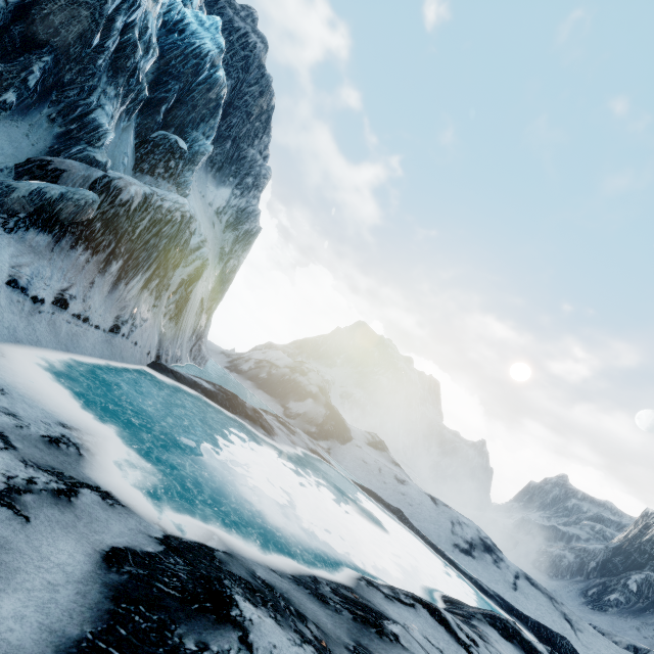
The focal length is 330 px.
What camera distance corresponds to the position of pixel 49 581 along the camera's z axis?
2826 mm

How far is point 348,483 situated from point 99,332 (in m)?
18.8

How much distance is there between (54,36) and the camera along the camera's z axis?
8383mm

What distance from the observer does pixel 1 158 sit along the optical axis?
793 centimetres

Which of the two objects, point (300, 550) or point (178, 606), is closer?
point (178, 606)

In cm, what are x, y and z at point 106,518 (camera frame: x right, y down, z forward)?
(-276, 240, 410)

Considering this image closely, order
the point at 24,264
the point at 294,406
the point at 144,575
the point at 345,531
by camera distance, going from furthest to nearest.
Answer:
the point at 294,406 → the point at 345,531 → the point at 24,264 → the point at 144,575

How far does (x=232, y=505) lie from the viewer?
26.0 feet

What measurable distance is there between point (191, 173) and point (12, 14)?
681 cm

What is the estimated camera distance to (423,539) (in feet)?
70.0

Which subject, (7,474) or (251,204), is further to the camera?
(251,204)

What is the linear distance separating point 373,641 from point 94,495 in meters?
4.70

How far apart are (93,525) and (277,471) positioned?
1033 centimetres

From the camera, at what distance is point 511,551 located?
47.5m

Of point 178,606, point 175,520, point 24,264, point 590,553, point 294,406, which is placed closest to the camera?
point 178,606

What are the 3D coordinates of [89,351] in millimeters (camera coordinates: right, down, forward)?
(-7010, 709, 9648)

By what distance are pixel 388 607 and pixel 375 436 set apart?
3181cm

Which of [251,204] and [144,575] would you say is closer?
[144,575]

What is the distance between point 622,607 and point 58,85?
6018 cm

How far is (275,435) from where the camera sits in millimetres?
18484

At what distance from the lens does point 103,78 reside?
383 inches

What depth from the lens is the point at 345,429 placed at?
33781mm

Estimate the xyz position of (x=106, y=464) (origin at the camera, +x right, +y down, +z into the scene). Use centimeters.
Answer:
(-372, 232, 553)
